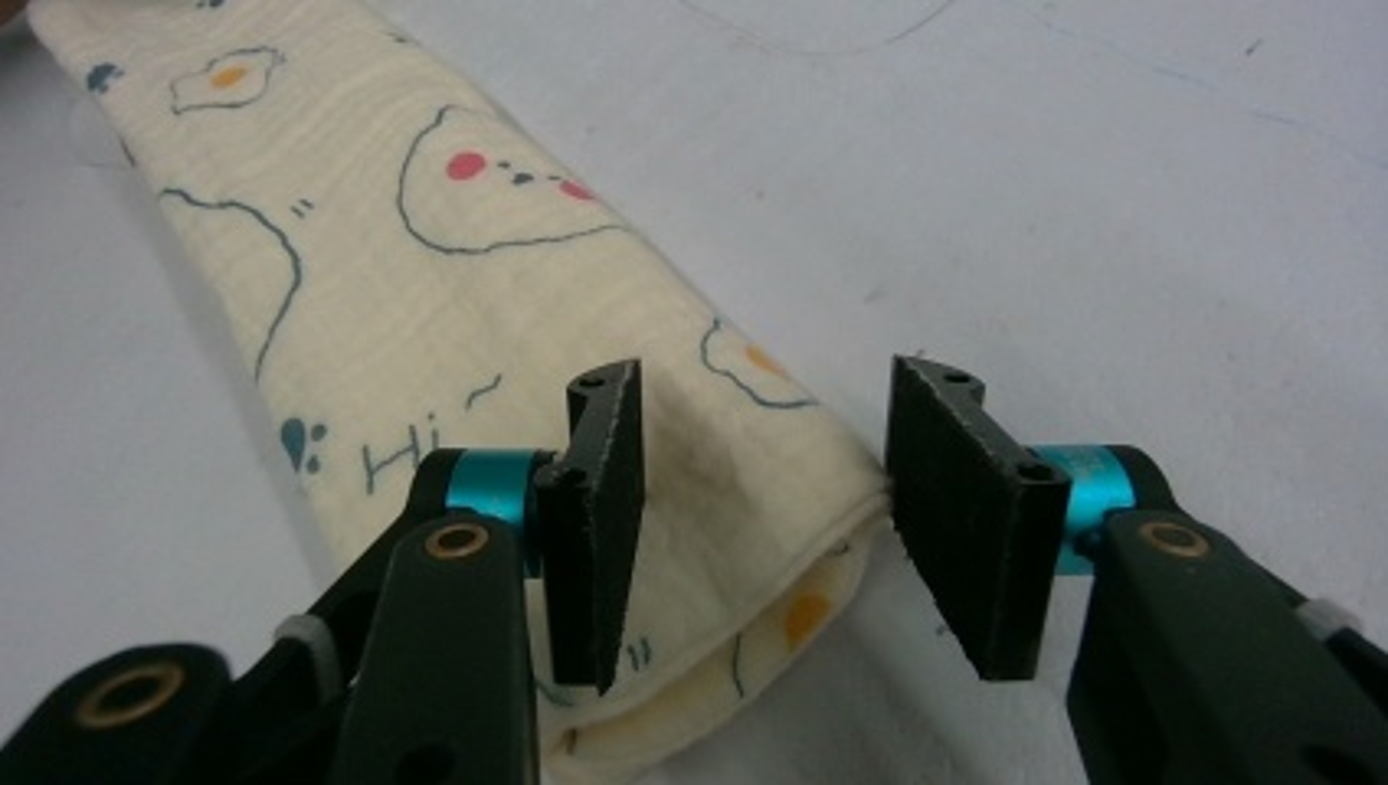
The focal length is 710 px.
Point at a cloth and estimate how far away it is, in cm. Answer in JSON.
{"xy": [430, 276], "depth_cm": 12.5}
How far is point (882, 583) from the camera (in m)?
0.10
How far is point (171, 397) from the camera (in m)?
0.17
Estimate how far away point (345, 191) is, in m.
0.15
